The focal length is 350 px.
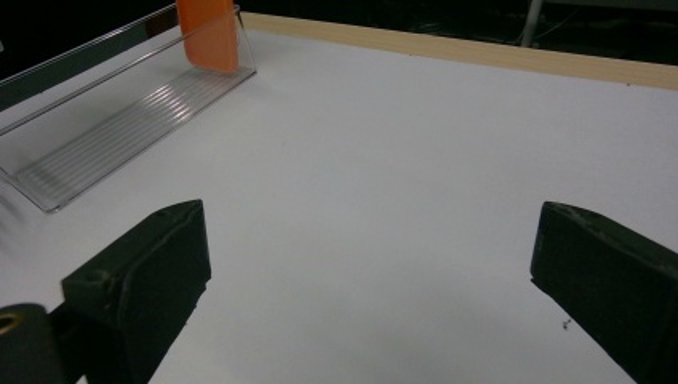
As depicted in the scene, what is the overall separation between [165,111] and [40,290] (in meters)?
0.21

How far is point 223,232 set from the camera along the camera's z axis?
24.3 centimetres

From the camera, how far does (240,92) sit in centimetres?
37.9

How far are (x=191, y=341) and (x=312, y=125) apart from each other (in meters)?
0.20

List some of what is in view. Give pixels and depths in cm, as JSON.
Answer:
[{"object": "tray", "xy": [120, 120], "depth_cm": 37.0}]

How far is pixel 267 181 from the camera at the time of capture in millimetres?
275

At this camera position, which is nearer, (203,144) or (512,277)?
(512,277)

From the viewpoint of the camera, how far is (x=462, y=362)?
0.17 metres

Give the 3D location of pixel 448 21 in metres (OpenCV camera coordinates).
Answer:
(0.550, -0.848, 1.728)

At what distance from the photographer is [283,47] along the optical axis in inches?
17.53

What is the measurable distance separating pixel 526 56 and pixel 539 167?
0.21 meters

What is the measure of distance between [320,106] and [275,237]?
155 mm

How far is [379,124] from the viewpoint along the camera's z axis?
0.31 metres

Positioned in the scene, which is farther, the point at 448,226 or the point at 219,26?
the point at 219,26

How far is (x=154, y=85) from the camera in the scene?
414 millimetres

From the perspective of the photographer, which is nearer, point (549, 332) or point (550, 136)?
point (549, 332)

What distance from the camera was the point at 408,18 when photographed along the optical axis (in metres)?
1.79

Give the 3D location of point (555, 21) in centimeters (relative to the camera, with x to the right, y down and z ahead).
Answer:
(93.9, -73.3, 148.9)
